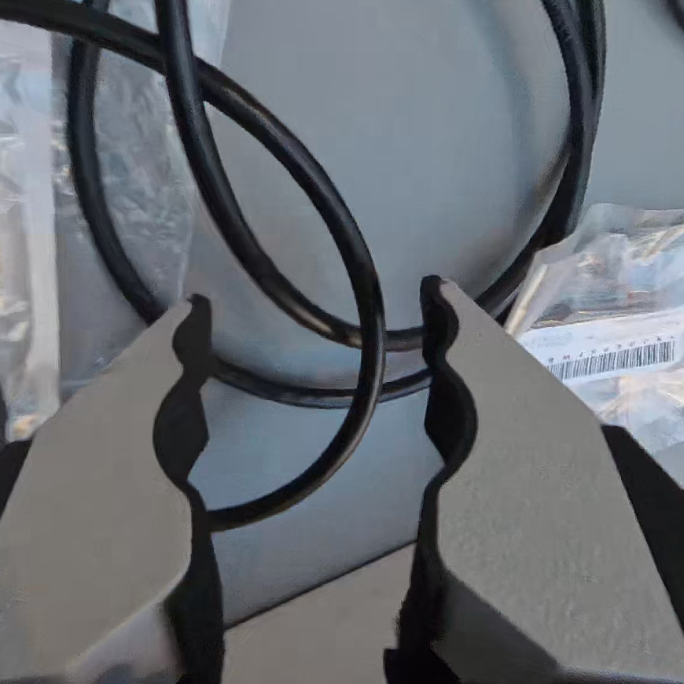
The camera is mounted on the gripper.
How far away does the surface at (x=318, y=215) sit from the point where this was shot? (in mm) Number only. 175
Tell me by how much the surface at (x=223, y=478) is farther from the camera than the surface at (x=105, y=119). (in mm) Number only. 44
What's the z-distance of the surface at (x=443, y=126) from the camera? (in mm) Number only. 179
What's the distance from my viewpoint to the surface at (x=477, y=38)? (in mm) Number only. 175
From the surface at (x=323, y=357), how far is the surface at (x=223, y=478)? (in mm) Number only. 48
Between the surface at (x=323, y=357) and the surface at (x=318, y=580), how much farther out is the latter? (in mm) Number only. 29
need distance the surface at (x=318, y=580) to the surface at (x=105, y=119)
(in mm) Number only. 159
